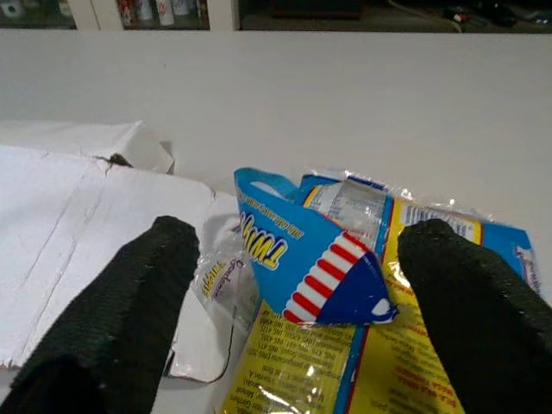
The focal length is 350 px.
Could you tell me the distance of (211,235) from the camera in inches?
6.15

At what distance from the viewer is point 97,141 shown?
216 millimetres

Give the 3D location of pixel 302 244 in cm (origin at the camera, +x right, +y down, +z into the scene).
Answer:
(1.0, 1.5, 12.4)

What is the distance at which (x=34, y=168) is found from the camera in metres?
0.187

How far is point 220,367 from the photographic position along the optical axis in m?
0.118

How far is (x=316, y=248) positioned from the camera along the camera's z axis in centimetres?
12.1

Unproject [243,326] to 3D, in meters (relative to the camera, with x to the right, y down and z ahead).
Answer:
(-0.012, 0.046, 0.128)

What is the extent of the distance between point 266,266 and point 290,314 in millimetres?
19

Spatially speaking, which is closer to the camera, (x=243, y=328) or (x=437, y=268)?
(x=437, y=268)

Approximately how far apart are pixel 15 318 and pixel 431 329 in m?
0.139

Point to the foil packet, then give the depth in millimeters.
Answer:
[346, 285], 116 millimeters

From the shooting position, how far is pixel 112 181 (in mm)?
180

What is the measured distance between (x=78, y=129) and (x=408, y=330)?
22.7 centimetres

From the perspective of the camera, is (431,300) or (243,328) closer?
(431,300)

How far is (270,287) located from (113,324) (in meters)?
0.072

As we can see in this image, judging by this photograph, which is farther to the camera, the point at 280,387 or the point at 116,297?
the point at 280,387

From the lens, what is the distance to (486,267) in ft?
0.228

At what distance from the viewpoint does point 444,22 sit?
0.873m
